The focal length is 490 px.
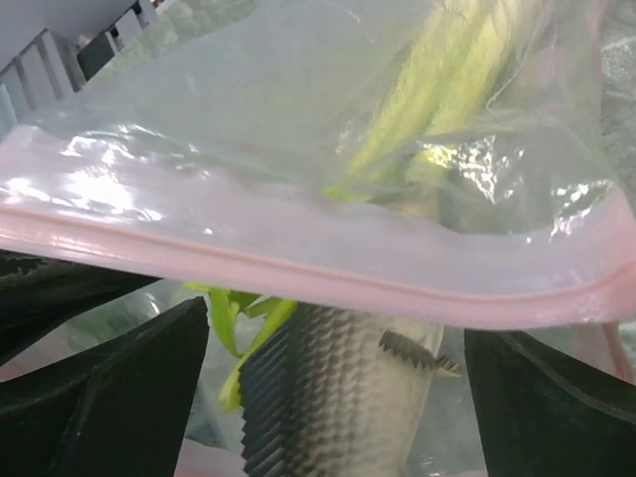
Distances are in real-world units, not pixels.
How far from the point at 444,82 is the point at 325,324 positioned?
16.2 cm

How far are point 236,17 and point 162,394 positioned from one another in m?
0.31

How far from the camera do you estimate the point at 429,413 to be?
269 mm

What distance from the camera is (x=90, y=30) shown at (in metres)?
0.46

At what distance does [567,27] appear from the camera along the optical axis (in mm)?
261

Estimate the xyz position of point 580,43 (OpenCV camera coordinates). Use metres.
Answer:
(0.142, -0.105, 0.258)

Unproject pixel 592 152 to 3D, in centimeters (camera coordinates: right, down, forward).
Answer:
(14.3, -4.5, 24.7)

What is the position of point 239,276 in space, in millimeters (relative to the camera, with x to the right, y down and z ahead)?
(-13, 6, 84)

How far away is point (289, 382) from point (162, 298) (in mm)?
222

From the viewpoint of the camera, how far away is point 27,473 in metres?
0.07

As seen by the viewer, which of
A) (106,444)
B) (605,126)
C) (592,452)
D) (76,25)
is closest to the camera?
(592,452)

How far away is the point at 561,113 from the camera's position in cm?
25.6

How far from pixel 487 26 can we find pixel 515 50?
0.02 meters

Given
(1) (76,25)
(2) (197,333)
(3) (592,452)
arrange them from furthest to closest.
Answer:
(1) (76,25) → (2) (197,333) → (3) (592,452)

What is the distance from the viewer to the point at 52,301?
0.09 metres

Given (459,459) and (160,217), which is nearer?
(160,217)

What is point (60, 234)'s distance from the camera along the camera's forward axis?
78mm

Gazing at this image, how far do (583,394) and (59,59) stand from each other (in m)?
0.49

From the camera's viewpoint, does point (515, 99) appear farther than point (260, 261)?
Yes

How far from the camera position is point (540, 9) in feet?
0.86

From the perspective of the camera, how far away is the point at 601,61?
0.831 ft
